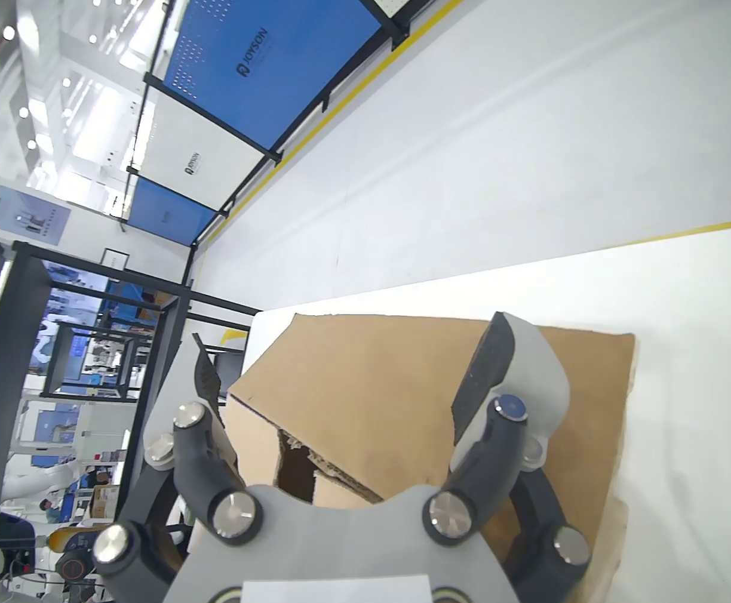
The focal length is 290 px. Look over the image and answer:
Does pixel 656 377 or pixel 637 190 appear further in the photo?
pixel 637 190

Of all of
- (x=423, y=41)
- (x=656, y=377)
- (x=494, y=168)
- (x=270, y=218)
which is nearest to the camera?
(x=656, y=377)

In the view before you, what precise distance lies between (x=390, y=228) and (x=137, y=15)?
355.4 centimetres

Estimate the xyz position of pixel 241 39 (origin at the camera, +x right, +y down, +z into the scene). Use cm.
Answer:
(-82.6, -173.4, 181.5)

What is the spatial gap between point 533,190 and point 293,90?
208.1 cm

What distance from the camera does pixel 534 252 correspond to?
875 mm

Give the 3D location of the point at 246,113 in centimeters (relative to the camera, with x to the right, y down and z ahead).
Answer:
(-102.9, -159.2, 241.1)

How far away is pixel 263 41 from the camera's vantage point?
182.0 cm

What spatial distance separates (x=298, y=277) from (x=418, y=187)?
3.211 feet

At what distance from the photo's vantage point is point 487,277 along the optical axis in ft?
0.935

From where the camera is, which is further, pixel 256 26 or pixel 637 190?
pixel 256 26

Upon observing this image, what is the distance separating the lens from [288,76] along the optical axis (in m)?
2.057

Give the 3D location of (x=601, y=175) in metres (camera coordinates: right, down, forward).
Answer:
(0.658, -0.347, 0.791)

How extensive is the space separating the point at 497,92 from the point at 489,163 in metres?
0.329

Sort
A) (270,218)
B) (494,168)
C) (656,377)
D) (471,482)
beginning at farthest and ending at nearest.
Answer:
(270,218), (494,168), (656,377), (471,482)

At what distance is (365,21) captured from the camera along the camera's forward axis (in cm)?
164.7

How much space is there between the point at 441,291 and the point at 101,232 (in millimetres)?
4609

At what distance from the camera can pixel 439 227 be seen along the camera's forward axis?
46.19 inches

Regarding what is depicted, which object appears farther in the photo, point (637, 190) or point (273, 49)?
point (273, 49)

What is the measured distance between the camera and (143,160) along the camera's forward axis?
2869mm

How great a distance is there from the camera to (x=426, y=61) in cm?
150.7

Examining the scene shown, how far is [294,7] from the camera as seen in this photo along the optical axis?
5.284 feet

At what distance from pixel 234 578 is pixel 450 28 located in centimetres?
204.9
